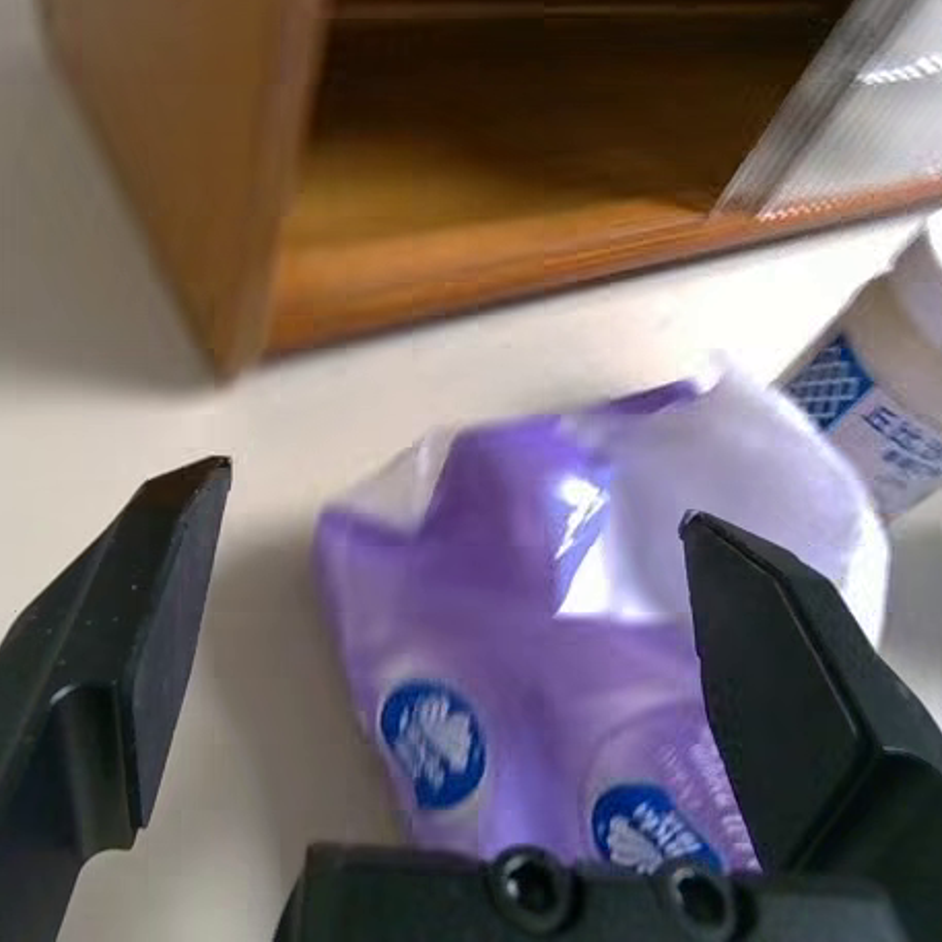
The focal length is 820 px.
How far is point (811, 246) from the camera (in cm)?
33.4
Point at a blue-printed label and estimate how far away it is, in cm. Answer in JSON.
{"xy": [433, 736], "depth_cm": 14.3}
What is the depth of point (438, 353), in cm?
24.1
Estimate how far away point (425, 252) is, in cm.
24.7
